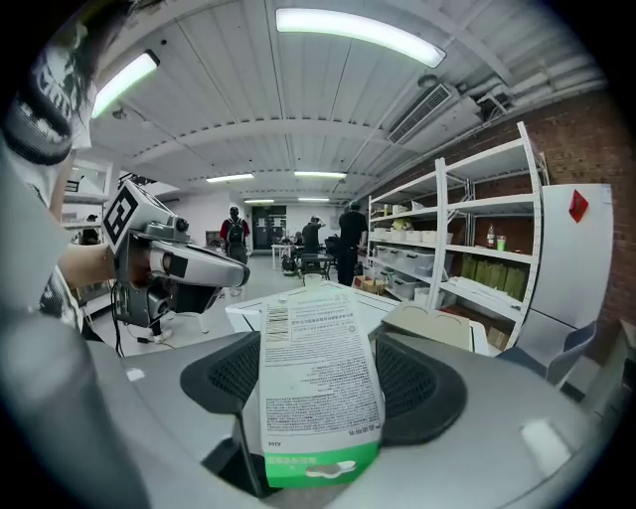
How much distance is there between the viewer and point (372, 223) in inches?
133.56

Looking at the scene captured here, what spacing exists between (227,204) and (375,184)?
4.871m

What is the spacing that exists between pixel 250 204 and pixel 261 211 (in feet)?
1.663

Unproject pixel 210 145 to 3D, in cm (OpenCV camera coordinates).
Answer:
(-210.2, -221.0, 219.1)

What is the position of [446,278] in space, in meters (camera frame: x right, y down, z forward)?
(1.526, 0.254, 1.430)

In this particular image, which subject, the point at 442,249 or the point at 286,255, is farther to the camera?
the point at 286,255

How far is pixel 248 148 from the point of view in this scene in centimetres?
257.5

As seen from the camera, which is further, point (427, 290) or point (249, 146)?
point (249, 146)

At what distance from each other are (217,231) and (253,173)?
243.9 cm

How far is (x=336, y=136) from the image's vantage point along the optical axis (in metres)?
2.321

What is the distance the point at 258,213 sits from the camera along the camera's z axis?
5.196m

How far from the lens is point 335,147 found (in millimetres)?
2715

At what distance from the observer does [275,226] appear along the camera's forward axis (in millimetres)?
5299

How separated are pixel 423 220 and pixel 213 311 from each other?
150.00 inches

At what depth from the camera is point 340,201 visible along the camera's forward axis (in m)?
5.196

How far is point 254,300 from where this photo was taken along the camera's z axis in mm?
622

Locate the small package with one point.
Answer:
(316,348)

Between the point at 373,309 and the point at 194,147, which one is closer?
the point at 373,309
